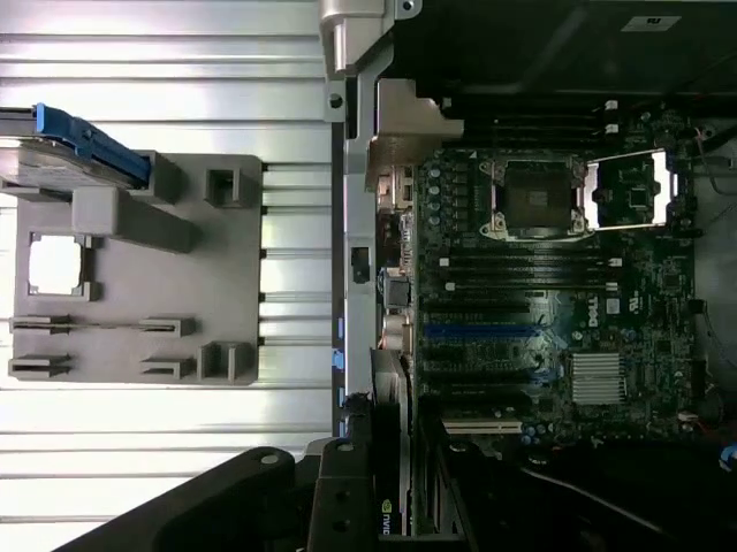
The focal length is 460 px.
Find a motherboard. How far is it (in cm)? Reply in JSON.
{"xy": [554, 305], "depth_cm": 39.8}
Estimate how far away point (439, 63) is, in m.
0.35
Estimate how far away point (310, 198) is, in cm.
41.4
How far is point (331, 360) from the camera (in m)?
0.41
